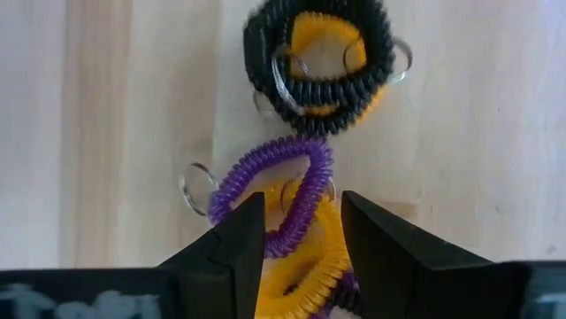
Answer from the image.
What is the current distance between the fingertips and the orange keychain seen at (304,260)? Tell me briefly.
0.9 inches, roughly.
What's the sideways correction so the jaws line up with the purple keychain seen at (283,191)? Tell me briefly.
Roughly 0.4 inches to the left.
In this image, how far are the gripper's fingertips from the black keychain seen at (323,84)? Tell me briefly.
Estimated at 1.8 inches.
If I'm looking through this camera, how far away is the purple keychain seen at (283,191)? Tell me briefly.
It's 4.7 inches away.
